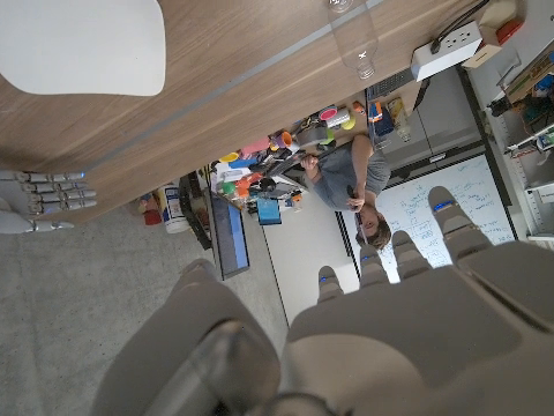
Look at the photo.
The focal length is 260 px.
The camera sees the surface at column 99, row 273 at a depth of 3.7 feet.
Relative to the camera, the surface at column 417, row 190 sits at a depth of 6.6 feet.
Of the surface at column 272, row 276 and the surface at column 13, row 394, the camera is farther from the surface at column 272, row 276.
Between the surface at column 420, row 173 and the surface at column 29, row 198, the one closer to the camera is the surface at column 29, row 198.
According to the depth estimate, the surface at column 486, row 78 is 5.8 feet from the camera.
